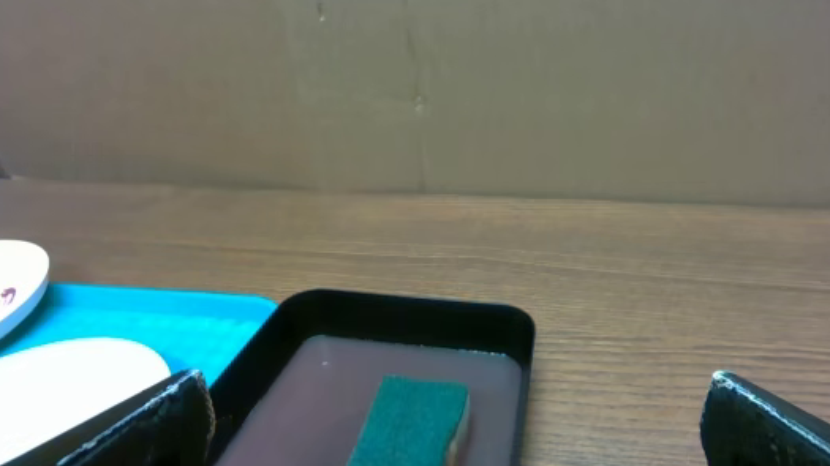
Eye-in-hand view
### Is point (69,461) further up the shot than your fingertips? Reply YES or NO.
NO

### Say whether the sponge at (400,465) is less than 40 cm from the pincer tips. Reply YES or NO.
YES

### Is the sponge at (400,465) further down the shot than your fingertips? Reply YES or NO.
YES

